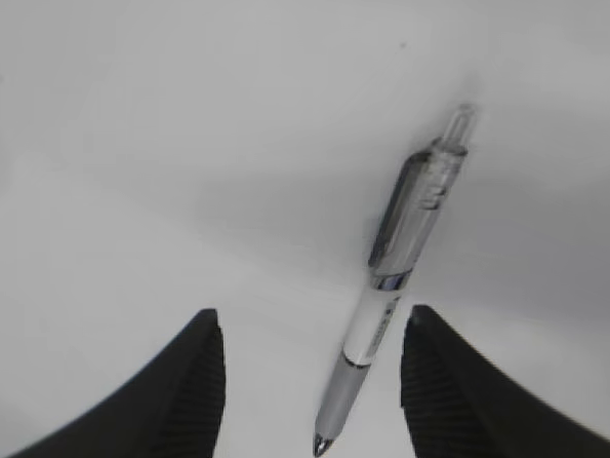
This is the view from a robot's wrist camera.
Camera-to-spot at (516, 297) range? Give it in cm. Don't use digits. Answer: seventeen centimetres
the spot at (495, 344) or the spot at (110, 261) nearer to camera Answer: the spot at (495, 344)
Give the 3D distance separating the spot at (516, 297) and the spot at (208, 340). Give it in cm. Don't use digits. Answer: eleven centimetres
